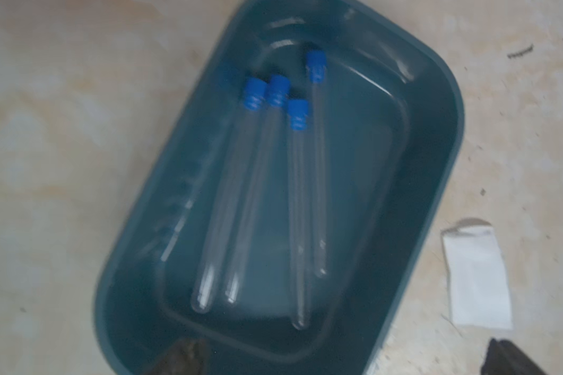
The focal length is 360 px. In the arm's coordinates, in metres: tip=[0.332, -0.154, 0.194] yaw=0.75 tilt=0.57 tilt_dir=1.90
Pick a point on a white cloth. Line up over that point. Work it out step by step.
White cloth: at (478, 281)
Going straight down, the gripper lands at: (274, 234)
Error right in the image ~ 0.171 m
Error up in the image ~ -0.046 m
Image right, in the arm's axes = (cos(yaw), sin(yaw)) = (cos(0.75), sin(0.75)) = (0.732, 0.682)
Image up, in the arm's axes = (-sin(yaw), cos(yaw)) = (-0.682, 0.732)
Move = error right * image right + error up * image up = 0.171 * (0.732, 0.682) + (-0.046) * (-0.682, 0.732) = (0.157, 0.083) m
New position = tip + move = (0.332, -0.154) + (0.157, 0.083) = (0.489, -0.071) m
Length of the move = sqrt(0.157**2 + 0.083**2) = 0.178 m
Lined up before moving (within 0.02 m)? 0.178 >= 0.02, so no
